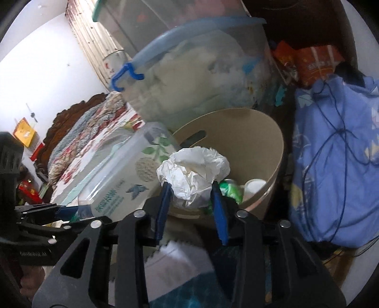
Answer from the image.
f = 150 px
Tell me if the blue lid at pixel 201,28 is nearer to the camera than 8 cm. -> No
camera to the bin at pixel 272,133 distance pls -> Roughly 18.3 cm
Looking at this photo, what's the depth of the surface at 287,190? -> Roughly 29.2 cm
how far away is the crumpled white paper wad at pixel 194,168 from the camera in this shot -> Roughly 11.3 cm
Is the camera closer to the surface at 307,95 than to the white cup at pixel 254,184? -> No
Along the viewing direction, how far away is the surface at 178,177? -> Roughly 11.1 cm
